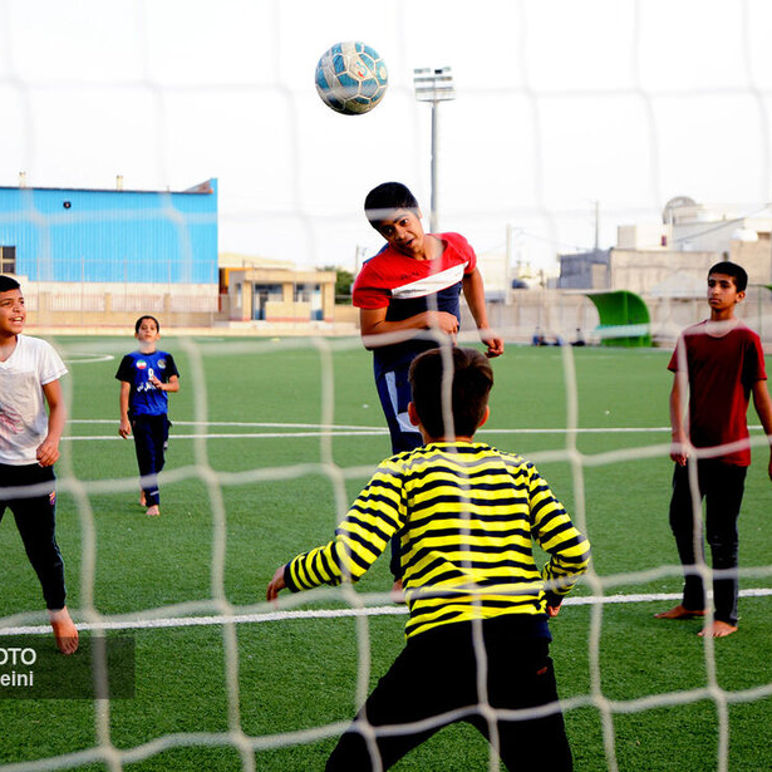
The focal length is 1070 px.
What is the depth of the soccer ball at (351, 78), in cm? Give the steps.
Endpoints: (351, 41), (351, 115)
Real size ≈ 31.3 cm
Size in the image = 115 - 41 = 74 px
Distance = focal length × real size / size in the image = 1070 × 31.3 / 74 = 452.6 cm
